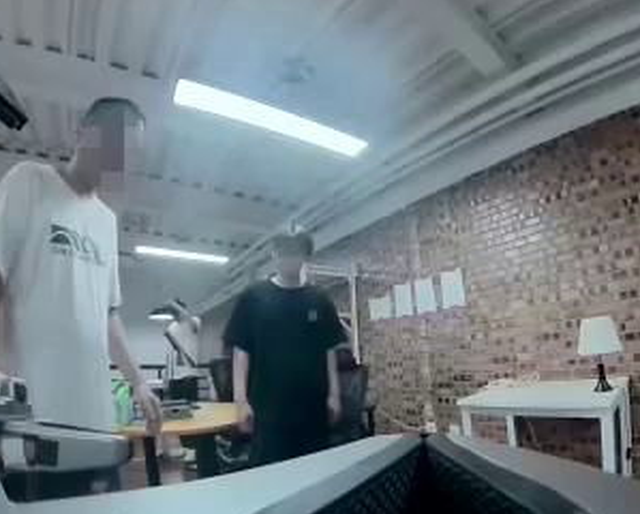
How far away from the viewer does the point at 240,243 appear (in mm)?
5514

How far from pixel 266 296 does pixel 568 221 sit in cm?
182.9

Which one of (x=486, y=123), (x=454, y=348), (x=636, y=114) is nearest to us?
(x=636, y=114)

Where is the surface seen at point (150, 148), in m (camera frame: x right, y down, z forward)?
(-1.726, -1.061, 3.193)

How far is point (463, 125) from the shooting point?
78.62 inches

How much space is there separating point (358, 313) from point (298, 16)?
2.666 m

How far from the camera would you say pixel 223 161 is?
135.43 inches

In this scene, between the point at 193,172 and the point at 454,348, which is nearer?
the point at 454,348

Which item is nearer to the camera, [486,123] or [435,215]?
[486,123]

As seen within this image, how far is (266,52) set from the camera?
6.861 feet

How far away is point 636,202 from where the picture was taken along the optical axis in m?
1.221

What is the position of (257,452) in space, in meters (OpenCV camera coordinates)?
(-0.321, 0.863, 1.350)

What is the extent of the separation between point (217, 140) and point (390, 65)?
177.3 centimetres

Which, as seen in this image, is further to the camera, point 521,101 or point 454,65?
point 454,65

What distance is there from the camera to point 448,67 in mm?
2014

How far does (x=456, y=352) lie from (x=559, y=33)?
244.7 cm

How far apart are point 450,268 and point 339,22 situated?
192.6 cm

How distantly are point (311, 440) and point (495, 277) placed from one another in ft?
5.248

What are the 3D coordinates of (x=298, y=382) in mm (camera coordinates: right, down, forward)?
(-116, 569, 1450)

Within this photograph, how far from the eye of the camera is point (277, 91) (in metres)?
2.448

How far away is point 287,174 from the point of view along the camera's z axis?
367.6 centimetres

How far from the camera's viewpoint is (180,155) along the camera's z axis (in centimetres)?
332.1

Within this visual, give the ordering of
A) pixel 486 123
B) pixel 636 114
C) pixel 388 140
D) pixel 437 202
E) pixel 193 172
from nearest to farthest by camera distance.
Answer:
pixel 636 114 → pixel 486 123 → pixel 437 202 → pixel 388 140 → pixel 193 172
